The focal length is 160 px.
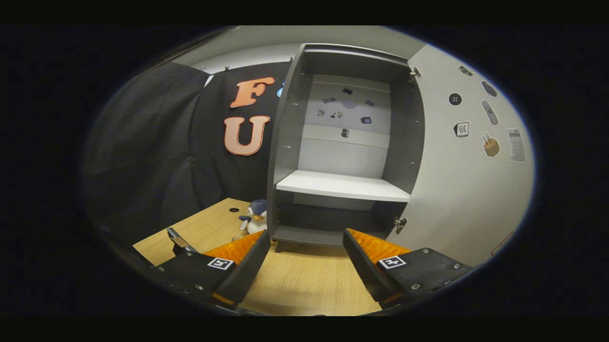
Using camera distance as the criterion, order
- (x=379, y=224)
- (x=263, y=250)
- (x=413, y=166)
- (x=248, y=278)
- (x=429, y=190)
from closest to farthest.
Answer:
(x=248, y=278)
(x=263, y=250)
(x=429, y=190)
(x=413, y=166)
(x=379, y=224)

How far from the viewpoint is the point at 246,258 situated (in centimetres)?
8.6

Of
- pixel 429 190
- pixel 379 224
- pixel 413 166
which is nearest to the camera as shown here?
pixel 429 190

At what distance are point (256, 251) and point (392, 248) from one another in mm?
109

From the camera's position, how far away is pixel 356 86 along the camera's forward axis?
0.560m

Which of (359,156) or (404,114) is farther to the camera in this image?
(359,156)

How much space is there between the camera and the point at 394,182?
1.557ft

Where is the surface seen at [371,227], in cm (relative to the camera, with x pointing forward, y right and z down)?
(51.5, 25.8, 23.4)

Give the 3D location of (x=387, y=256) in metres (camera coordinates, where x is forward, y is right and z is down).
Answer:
(0.082, 0.059, 0.067)

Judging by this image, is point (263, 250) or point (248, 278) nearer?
point (248, 278)

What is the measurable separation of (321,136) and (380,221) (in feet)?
1.525

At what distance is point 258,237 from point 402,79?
2.307 feet

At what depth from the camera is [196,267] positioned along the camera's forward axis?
5.6 cm

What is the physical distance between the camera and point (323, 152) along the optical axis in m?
0.640

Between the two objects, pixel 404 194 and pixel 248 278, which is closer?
pixel 248 278

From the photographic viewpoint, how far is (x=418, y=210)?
0.928ft

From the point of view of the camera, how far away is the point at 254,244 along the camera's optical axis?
0.111m

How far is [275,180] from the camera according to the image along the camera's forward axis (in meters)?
0.381

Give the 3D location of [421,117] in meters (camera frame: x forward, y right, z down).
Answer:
(0.301, 0.326, -0.184)

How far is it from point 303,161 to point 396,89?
57.0 centimetres

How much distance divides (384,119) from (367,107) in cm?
9.9

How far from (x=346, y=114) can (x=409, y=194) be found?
453 mm

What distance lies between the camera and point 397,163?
47.6 cm
